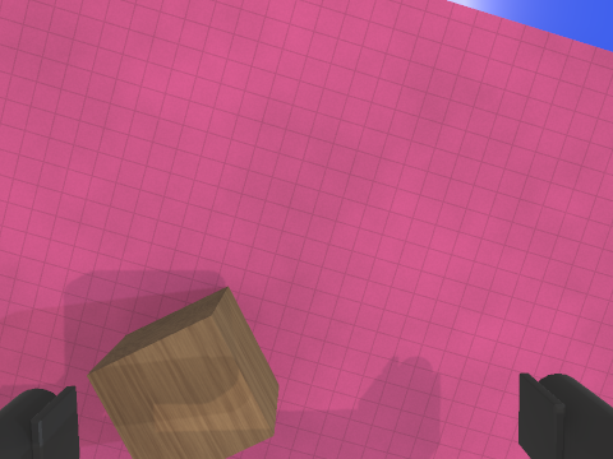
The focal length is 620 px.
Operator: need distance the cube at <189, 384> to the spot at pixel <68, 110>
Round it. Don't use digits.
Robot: five inches
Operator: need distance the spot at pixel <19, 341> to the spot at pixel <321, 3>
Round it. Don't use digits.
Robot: seven inches
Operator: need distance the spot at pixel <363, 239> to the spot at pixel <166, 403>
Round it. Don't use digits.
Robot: four inches
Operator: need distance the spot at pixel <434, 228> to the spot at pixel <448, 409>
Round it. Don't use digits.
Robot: three inches
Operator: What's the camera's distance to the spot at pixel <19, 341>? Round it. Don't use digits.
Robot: ten inches
